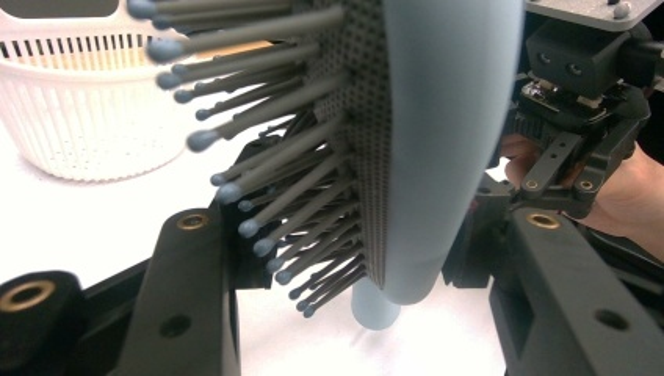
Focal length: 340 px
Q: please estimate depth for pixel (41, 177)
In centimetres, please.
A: 25.8
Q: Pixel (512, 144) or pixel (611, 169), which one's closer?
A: pixel (611, 169)
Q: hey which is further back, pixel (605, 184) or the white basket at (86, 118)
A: white basket at (86, 118)
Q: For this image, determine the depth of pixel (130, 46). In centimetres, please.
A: 30.0
